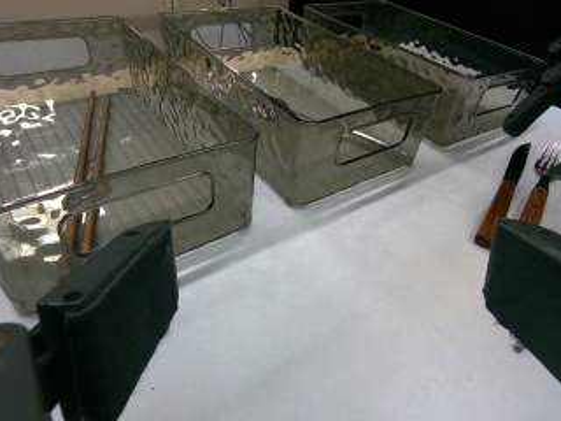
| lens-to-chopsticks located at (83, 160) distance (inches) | 12.6 |
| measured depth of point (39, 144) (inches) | 13.3 |
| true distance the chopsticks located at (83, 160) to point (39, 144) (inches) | 2.0 |
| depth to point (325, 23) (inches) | 18.5 |
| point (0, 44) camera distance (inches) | 13.6 |
